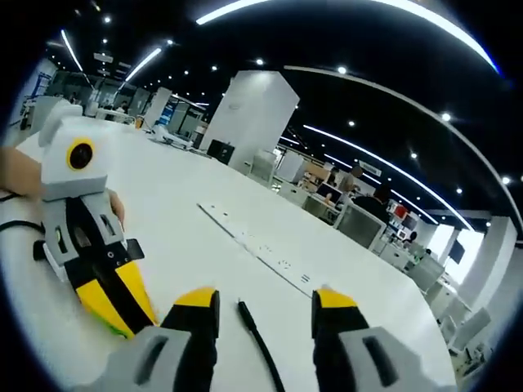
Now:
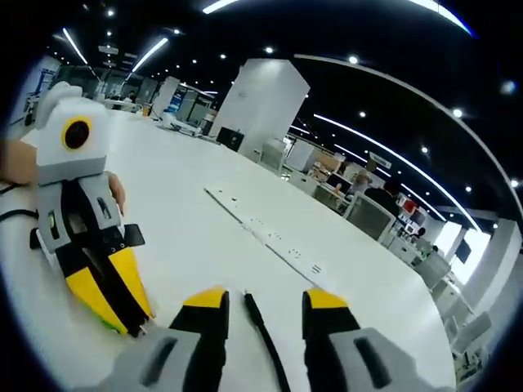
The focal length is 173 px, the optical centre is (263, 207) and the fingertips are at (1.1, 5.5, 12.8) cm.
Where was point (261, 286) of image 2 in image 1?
[254, 295]
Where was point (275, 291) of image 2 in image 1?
[267, 300]
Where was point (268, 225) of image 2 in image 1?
[259, 238]
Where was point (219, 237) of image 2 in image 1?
[214, 251]
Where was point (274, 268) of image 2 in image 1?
[265, 279]
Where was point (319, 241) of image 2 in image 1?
[308, 252]
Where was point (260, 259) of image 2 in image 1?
[251, 271]
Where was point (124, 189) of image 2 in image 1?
[123, 205]
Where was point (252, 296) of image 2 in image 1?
[245, 304]
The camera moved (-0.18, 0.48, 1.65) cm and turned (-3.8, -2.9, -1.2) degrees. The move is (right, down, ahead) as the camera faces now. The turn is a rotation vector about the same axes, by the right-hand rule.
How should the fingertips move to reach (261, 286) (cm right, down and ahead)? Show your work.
In image 1: (254, 295)
Lens distortion: small
Without the rotation = (254, 295) rotated by (3.8, 2.9, 1.2) degrees = (261, 281)
Shift in y = 281 - 286 = -5 px, too small to triangulate
Estimated depth ≈ 17.1 cm
Right of the camera ≈ -0.2 cm
Down from the camera ≈ 8.3 cm
From the fingertips = (right, down, depth) - fingertips = (-0.2, 8.3, 17.1) - (1.1, 5.5, 12.8) = (-1.3, 2.8, 4.3) cm
Between the fingers? no
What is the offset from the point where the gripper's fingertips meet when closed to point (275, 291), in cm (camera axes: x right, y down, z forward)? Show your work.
In image 1: (267, 300)
Lens distortion: small
Without the rotation = (267, 300) rotated by (3.8, 2.9, 1.2) degrees = (274, 286)
Shift in y = 286 - 291 = -5 px, too small to triangulate
Estimated depth ≈ 17.0 cm
Right of the camera ≈ 1.3 cm
Down from the camera ≈ 9.1 cm
From the fingertips = (right, down, depth) - fingertips = (1.3, 9.1, 17.0) - (1.1, 5.5, 12.8) = (0.2, 3.6, 4.2) cm
Between the fingers? no
